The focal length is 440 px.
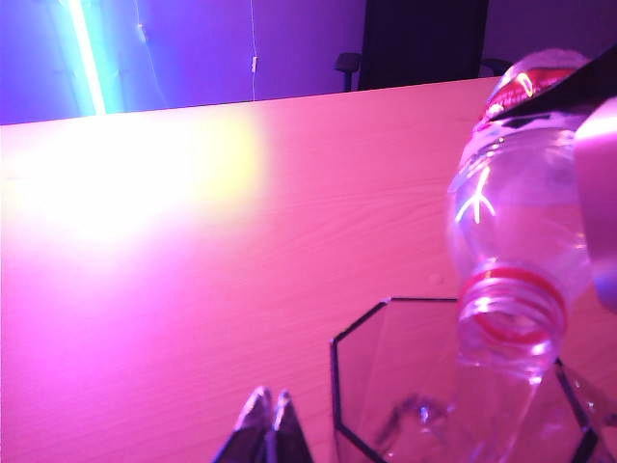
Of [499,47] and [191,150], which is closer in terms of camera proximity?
[191,150]

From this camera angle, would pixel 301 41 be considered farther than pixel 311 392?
Yes

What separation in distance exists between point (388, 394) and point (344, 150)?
1.303 ft

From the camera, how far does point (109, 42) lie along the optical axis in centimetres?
158.5

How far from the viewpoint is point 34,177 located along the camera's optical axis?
1.564ft

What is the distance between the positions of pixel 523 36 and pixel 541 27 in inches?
4.18

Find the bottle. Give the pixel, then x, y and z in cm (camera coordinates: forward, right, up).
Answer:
(521,222), at (15.4, 7.1, 0.4)

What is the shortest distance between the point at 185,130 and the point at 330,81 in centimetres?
152.5

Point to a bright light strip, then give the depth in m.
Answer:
(88, 58), 1.582 m

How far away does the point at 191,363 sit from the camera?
0.270 m

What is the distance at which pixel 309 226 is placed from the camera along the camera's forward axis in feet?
1.319

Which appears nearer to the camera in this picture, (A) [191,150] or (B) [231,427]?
(B) [231,427]

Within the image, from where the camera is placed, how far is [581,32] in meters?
2.326

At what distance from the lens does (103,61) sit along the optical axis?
1.606 metres

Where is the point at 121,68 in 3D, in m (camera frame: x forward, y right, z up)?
(1.643, -0.727, 0.615)

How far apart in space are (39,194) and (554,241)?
46.8 cm

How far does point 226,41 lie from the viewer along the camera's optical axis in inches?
68.38

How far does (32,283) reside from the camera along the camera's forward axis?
1.085 ft

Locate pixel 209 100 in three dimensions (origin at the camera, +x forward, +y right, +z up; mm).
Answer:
(1832, -447, 551)
